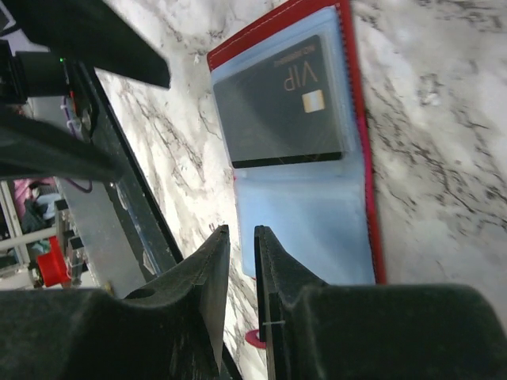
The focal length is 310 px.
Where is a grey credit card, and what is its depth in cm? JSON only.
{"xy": [279, 120], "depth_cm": 15.9}
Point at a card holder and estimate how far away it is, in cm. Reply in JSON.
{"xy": [286, 75], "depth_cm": 14.8}
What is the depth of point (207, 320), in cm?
7.7
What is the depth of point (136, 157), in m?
0.358
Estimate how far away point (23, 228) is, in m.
1.844
